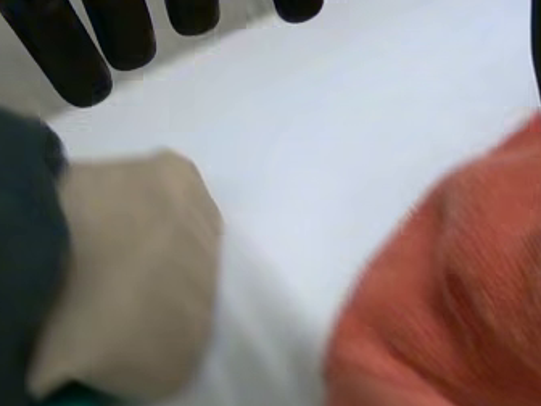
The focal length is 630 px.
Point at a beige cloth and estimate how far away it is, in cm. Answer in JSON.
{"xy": [128, 331], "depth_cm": 25.8}
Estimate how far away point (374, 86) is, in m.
0.446
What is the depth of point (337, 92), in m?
0.455
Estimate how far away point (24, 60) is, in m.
0.591
